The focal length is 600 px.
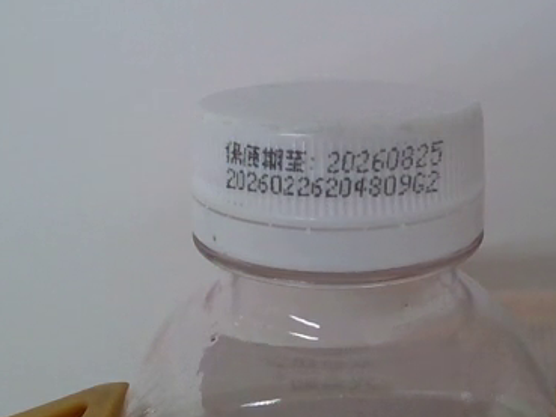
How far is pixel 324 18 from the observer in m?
0.377

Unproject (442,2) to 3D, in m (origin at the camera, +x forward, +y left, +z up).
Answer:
(0.368, -0.105, 0.132)

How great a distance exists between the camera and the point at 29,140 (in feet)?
1.398

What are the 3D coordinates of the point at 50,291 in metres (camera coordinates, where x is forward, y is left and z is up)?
(0.492, 0.179, -0.066)

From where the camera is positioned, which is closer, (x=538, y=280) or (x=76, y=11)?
(x=76, y=11)

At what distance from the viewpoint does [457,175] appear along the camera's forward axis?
0.233 feet

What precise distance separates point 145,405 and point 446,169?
4.7 centimetres

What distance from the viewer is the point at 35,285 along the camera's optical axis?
19.24 inches

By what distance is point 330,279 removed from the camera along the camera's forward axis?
0.235 ft

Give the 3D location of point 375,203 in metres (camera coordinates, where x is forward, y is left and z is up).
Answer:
(0.069, -0.012, 0.001)

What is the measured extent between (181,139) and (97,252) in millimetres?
119

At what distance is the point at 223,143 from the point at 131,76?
0.349 meters

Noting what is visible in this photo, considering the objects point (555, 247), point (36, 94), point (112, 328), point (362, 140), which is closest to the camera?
point (362, 140)

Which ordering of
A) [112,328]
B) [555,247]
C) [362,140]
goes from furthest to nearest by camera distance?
[112,328] > [555,247] > [362,140]

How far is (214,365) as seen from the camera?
74 millimetres

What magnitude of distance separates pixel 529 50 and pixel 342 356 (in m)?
0.369

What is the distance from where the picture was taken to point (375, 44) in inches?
15.11

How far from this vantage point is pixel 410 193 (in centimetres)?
6.9

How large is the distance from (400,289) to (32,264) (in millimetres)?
455

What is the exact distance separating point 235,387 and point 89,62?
367 millimetres

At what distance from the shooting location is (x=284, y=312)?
7.5 centimetres

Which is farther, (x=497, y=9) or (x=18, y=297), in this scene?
(x=18, y=297)

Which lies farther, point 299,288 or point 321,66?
point 321,66
